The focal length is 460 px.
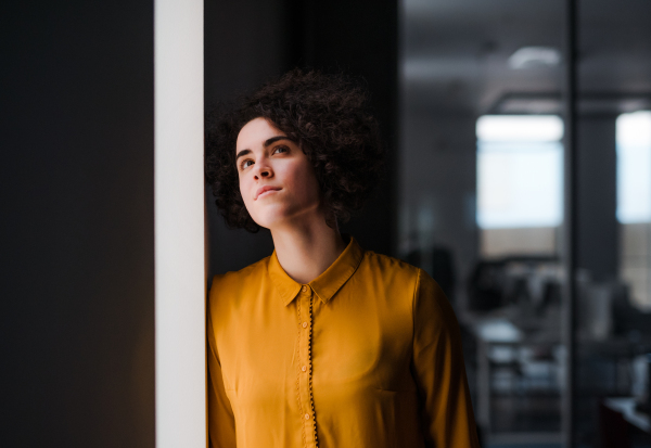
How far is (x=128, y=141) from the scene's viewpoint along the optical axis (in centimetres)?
67

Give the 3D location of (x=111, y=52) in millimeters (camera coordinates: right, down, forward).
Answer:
(-302, -241, 651)

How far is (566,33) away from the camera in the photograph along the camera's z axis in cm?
267

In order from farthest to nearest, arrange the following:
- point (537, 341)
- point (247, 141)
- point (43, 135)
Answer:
point (537, 341)
point (247, 141)
point (43, 135)

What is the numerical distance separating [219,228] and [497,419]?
12.0ft

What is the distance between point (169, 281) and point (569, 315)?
261 cm

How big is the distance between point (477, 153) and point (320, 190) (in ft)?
9.57

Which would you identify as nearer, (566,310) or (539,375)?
(566,310)

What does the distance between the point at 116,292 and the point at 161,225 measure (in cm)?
11

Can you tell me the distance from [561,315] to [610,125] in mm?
1199

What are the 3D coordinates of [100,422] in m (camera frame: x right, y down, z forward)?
(-0.31, 0.27, 0.63)

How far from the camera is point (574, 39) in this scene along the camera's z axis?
266cm

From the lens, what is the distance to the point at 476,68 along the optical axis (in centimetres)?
333

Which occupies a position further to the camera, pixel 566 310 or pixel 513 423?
pixel 513 423

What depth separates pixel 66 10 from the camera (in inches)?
24.3

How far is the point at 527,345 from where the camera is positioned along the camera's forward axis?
130 inches

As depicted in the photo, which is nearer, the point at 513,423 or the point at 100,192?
the point at 100,192

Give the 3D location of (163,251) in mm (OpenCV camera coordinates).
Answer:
(-244, 41, 696)

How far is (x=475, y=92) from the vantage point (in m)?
3.43

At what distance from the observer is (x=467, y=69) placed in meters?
3.38

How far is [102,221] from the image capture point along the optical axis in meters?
0.64

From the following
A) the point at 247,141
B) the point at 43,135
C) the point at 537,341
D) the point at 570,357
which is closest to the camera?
the point at 43,135

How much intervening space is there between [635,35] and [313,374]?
3.03m
